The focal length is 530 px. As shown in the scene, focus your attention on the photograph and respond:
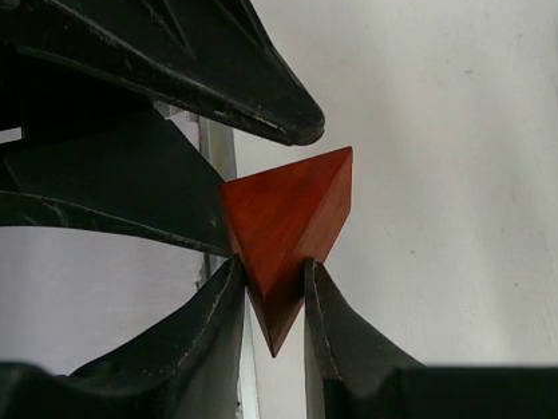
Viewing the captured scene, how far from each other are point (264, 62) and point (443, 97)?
0.29 metres

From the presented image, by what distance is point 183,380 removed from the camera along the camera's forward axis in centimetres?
6.7

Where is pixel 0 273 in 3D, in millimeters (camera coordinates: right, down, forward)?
(-285, 66, 545)

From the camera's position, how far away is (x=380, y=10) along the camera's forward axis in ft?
1.45

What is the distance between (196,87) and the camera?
130 millimetres

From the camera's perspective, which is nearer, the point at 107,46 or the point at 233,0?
the point at 107,46

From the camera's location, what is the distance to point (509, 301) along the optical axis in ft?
1.12

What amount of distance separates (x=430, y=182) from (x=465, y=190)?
0.085 feet

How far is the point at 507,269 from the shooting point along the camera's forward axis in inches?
13.62

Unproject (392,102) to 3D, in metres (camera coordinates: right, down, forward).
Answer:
(0.091, -0.085, 0.415)

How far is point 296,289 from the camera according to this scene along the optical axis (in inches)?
5.41

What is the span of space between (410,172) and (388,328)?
0.12 meters

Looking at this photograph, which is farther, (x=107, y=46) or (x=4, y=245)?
(x=4, y=245)

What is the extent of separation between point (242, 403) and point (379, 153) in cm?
21.9

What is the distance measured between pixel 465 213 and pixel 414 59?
0.441ft

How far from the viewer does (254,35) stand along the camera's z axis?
147mm

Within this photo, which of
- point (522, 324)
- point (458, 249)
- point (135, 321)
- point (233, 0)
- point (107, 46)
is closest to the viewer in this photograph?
point (107, 46)

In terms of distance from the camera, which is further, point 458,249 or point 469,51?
point 469,51

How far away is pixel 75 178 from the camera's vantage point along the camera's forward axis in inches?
6.59

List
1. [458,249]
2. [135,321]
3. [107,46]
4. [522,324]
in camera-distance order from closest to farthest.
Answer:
1. [107,46]
2. [522,324]
3. [458,249]
4. [135,321]

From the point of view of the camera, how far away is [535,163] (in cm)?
35.7

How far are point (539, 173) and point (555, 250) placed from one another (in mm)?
55

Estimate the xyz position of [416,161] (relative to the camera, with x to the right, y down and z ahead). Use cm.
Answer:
(10.4, -3.6, 39.3)
